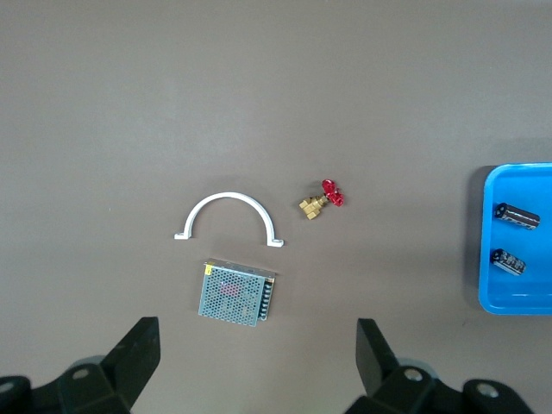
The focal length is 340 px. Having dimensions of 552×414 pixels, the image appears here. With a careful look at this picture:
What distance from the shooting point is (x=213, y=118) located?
1.975ft

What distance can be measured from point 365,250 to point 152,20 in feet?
1.844

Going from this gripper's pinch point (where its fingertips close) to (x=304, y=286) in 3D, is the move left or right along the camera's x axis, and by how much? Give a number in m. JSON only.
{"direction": "right", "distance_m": 0.060}

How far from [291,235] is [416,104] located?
0.318 meters

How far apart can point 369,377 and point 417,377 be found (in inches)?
1.21

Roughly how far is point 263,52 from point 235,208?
0.280 m

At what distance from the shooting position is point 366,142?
58.9 cm

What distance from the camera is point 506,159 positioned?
1.893ft

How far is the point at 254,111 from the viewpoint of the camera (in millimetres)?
596

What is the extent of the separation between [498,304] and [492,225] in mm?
140

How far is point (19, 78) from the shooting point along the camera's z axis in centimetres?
61.5

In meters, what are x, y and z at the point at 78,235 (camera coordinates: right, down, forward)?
(-0.393, 0.048, 0.649)

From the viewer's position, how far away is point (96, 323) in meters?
0.672

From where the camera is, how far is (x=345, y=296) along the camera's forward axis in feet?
2.064

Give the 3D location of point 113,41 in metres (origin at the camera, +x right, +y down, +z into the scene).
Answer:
(-0.297, -0.304, 0.595)

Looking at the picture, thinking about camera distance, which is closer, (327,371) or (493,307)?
(493,307)

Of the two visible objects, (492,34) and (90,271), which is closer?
(492,34)

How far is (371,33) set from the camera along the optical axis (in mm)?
564

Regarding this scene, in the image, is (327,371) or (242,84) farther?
(327,371)

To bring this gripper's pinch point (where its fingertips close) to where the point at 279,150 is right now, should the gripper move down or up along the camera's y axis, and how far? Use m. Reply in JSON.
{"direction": "up", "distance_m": 0.170}

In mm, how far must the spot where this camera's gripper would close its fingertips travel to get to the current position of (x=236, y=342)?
537

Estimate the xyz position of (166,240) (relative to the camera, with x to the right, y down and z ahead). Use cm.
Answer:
(-21.4, 5.6, 63.9)

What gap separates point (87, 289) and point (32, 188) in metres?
0.223

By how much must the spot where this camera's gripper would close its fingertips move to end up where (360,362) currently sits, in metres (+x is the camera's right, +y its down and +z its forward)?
(0.045, 0.002, -0.024)

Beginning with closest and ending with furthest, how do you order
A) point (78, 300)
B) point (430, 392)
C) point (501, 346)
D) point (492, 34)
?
point (430, 392) < point (492, 34) < point (501, 346) < point (78, 300)

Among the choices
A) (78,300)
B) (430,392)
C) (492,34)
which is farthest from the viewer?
(78,300)

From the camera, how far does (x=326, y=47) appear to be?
57.2 cm
